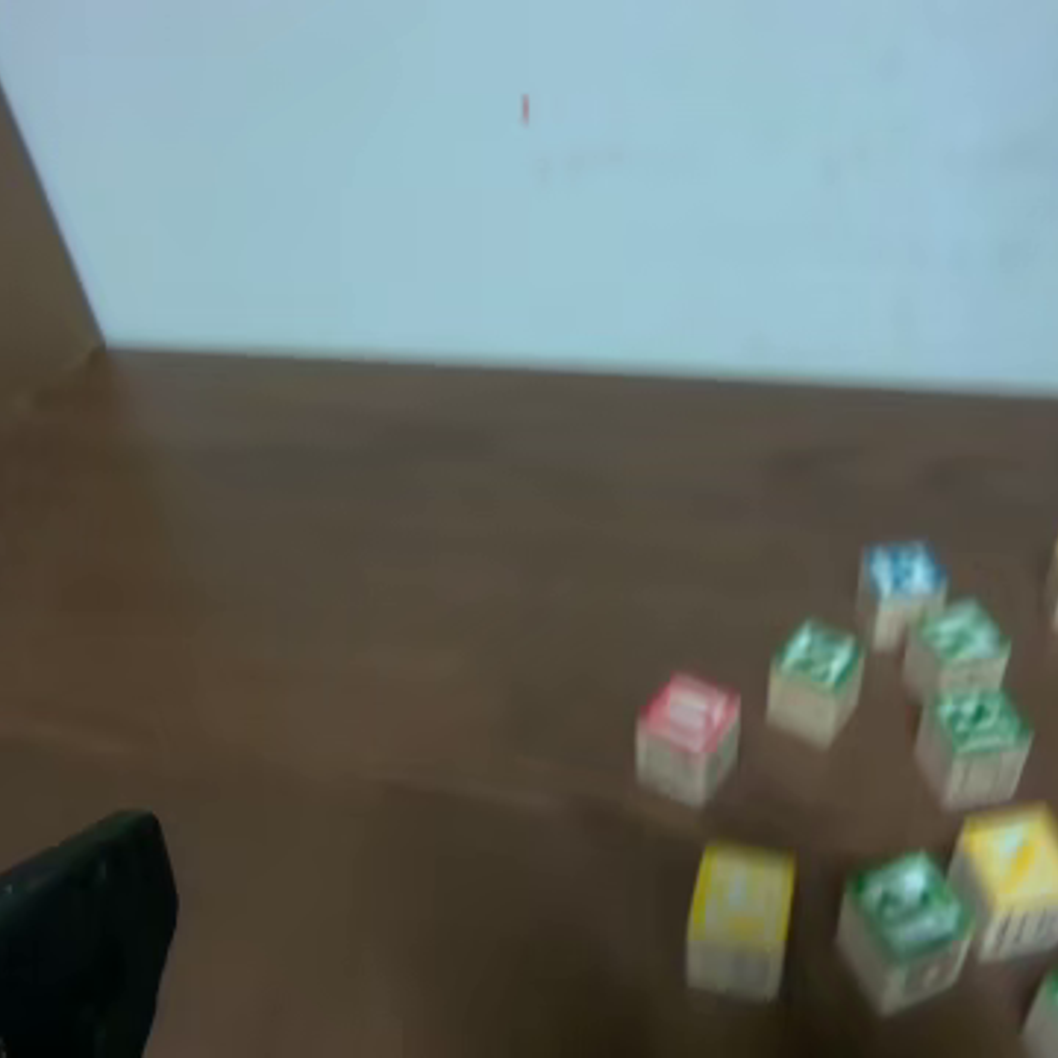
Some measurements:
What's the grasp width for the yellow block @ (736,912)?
1.2 inches
